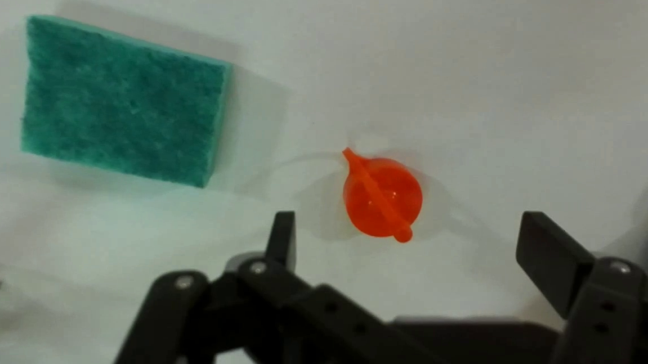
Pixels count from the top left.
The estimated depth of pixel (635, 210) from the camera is 10.0 inches.
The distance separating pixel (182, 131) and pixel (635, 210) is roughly 10.6 inches.
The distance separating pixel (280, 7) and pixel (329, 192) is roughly 3.9 inches.
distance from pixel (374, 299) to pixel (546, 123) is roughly 5.7 inches
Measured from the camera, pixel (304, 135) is 8.7 inches away.
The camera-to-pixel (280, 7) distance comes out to 7.8 inches.
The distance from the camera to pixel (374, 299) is 10.1 inches.
